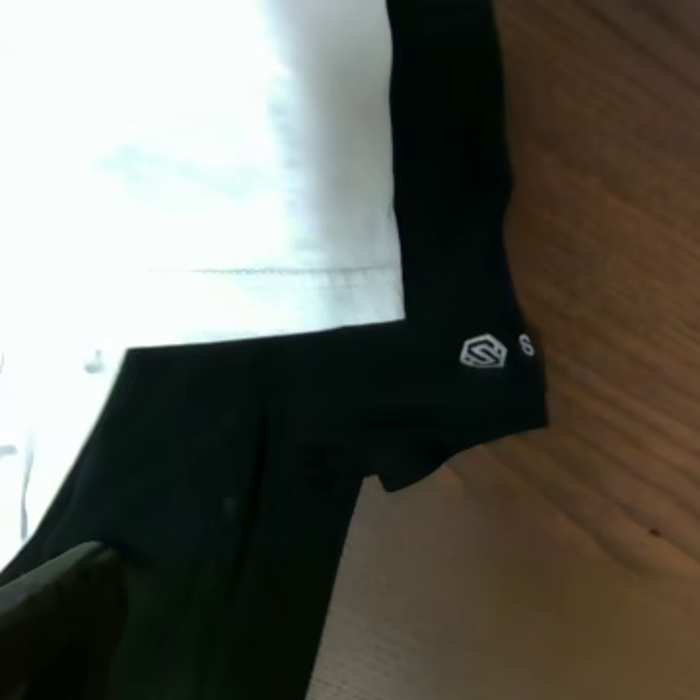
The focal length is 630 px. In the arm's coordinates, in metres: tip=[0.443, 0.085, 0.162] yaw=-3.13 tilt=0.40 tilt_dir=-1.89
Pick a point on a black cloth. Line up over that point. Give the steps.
Black cloth: pixel (245, 434)
Spot straight below the gripper: (370, 413)
Offset right in the picture ~ -0.046 m
Offset up in the picture ~ -0.009 m
Picture right, in the arm's axes = (cos(yaw), sin(yaw)) = (cos(-3.13), sin(-3.13)) = (-1.000, -0.012)
Picture up, in the arm's axes = (-sin(yaw), cos(yaw)) = (0.012, -1.000)
Move = offset right * picture right + offset up * picture up = -0.046 * (-1.000, -0.012) + (-0.009) * (0.012, -1.000) = (0.046, 0.010) m
Target = tip + move = (0.443, 0.085) + (0.046, 0.010) = (0.489, 0.095) m
Distance to move = sqrt(0.046**2 + 0.010**2) = 0.047 m
Lined up before moving (within 0.02 m)? 0.047 >= 0.02, so no
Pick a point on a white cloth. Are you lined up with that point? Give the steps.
White cloth: pixel (98, 181)
Spot straight below the gripper: (370, 413)
Offset right in the picture ~ -0.093 m
Offset up in the picture ~ 0.081 m
Picture right, in the arm's axes = (cos(yaw), sin(yaw)) = (cos(-3.13), sin(-3.13)) = (-1.000, -0.012)
Picture up, in the arm's axes = (-sin(yaw), cos(yaw)) = (0.012, -1.000)
Move = offset right * picture right + offset up * picture up = -0.093 * (-1.000, -0.012) + 0.081 * (0.012, -1.000) = (0.094, -0.080) m
Target = tip + move = (0.443, 0.085) + (0.094, -0.080) = (0.537, 0.005) m
Distance to move = sqrt(0.094**2 + (-0.080)**2) = 0.123 m
Lined up (within 0.02 m)? 0.123 >= 0.02, so no
